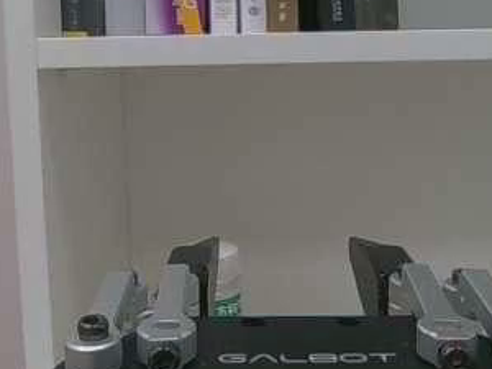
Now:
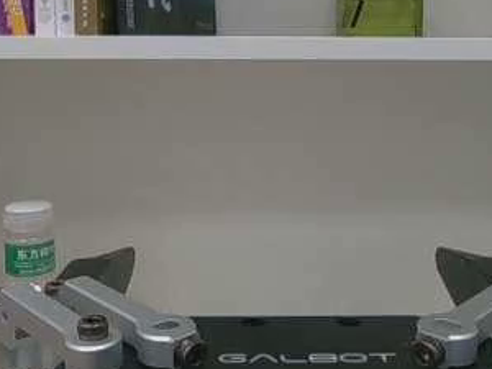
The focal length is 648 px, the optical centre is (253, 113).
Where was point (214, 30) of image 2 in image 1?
[398, 25]
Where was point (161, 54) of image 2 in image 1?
[396, 55]
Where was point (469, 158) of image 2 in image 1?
out of view
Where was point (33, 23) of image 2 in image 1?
[208, 19]
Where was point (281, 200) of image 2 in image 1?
[472, 227]
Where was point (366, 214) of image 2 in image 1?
out of view
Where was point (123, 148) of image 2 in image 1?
[284, 166]
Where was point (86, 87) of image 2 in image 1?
[240, 95]
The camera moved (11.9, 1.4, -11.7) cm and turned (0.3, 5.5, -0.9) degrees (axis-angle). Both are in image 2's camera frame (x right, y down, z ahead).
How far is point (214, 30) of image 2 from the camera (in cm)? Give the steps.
Match in image 1: (398, 25)
Lens distortion: small
With the camera's turn undone = (398, 25) rotated by (-0.3, -5.5, 0.9) degrees = (335, 32)
Disparity in x = 335 − 214 = 121 px
Pixels from centre = 335 − 253 = 82 px
Depth = (focal length × move right − pixels from centre × move ahead) ÷ disparity = (648 × 11.9 − 82 × (-11.7)) ÷ 121 = (7711.2 − (-959.4)) ÷ 121 = 8670.6 ÷ 121 = 71.7 cm
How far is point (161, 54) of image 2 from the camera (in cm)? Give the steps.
Match in image 1: (396, 55)
Lens distortion: small
With the camera's turn undone = (396, 55) rotated by (-0.3, -5.5, 0.9) degrees = (333, 61)
Disparity in x = 333 − 161 = 172 px
Pixels from centre = 333 − 253 = 80 px
Depth = (focal length × move right − pixels from centre × move ahead) ÷ disparity = (648 × 11.9 − 80 × (-11.7)) ÷ 172 = (7711.2 − (-936)) ÷ 172 = 8647.2 ÷ 172 = 50.3 cm
